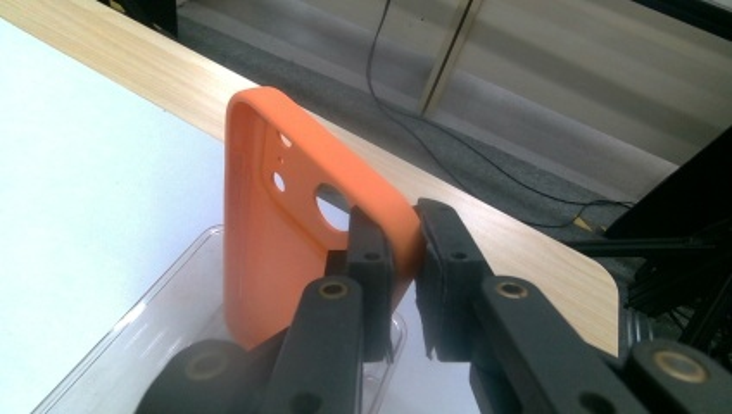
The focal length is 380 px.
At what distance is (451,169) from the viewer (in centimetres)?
144.3

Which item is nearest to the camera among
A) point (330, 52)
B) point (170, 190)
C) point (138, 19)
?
point (170, 190)

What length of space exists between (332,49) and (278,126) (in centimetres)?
156.3

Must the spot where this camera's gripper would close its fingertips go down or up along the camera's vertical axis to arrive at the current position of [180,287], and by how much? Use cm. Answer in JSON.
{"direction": "down", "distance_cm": 2.8}

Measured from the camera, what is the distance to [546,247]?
0.335 m

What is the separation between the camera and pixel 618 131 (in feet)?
4.128

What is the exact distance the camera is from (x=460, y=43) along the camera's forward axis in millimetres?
1262

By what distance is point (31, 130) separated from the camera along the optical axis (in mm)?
266

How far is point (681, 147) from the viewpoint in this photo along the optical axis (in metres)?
1.216

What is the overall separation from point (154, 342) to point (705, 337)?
1177 millimetres

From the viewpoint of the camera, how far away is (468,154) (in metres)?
1.516

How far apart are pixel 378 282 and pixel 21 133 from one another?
313 millimetres

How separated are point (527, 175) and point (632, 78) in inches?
19.44

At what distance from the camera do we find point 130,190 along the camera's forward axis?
25.4cm

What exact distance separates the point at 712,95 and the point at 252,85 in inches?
52.71

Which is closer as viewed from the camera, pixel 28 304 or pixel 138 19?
pixel 28 304

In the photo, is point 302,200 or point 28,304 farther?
point 28,304

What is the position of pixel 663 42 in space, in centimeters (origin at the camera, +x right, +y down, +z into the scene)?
(83.1, -45.8, 103.8)

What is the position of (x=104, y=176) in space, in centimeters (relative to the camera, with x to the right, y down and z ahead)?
(-17.9, -2.0, 25.5)

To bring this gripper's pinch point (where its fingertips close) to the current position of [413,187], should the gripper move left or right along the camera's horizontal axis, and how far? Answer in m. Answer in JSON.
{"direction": "right", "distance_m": 0.035}

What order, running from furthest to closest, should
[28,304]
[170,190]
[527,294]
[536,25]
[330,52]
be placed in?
[330,52] > [536,25] > [170,190] > [28,304] > [527,294]

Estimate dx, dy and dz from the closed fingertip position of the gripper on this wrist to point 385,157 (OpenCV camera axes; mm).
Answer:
(11, -53, 246)

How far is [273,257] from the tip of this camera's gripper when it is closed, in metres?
0.062

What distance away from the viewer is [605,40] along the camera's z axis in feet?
3.580

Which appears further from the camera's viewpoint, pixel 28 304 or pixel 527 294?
pixel 28 304

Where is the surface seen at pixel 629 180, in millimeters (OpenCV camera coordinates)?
(1042, -103, 1472)

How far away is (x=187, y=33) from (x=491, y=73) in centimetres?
126.3
